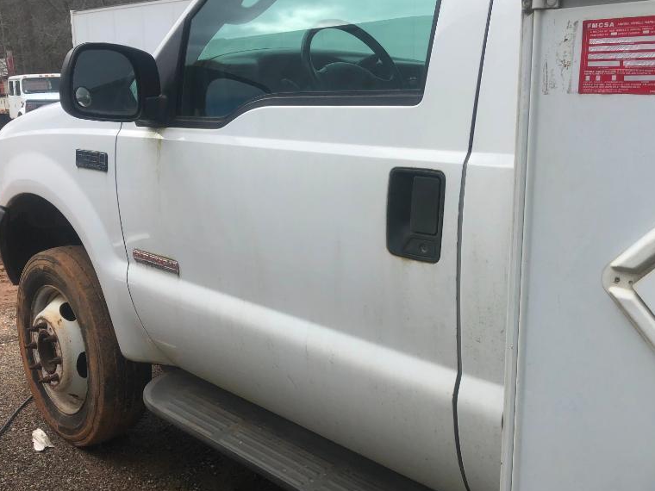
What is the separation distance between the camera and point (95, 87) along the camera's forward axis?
270 centimetres

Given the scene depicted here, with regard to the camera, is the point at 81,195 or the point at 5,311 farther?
the point at 5,311

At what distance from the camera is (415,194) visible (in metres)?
1.82

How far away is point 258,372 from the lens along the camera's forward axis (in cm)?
240

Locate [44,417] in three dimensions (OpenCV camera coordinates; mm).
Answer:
(-1351, 821, 3610)

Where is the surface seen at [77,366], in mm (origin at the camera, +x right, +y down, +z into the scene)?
(-1094, 529, 3309)

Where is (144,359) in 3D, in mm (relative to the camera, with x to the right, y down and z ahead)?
(-721, 450, 2986)

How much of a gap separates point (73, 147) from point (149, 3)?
15.9 metres

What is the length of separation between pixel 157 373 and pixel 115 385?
1.18 metres

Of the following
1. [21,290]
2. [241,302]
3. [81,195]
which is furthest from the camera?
[21,290]

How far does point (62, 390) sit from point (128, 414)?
357 mm

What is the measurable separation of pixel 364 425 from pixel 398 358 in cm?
26

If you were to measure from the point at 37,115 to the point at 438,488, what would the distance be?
2.41m

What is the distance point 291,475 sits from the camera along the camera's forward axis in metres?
2.32

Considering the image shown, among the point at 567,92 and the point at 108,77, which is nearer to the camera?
the point at 567,92

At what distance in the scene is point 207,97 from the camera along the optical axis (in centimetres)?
254

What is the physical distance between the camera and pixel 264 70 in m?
2.37

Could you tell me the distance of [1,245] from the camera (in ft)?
12.4

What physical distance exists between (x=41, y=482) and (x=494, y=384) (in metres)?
2.33

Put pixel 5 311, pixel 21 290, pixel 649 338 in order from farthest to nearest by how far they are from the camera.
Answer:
pixel 5 311 → pixel 21 290 → pixel 649 338

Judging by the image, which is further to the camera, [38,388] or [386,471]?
[38,388]

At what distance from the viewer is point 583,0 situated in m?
1.26

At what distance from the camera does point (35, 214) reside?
12.2ft
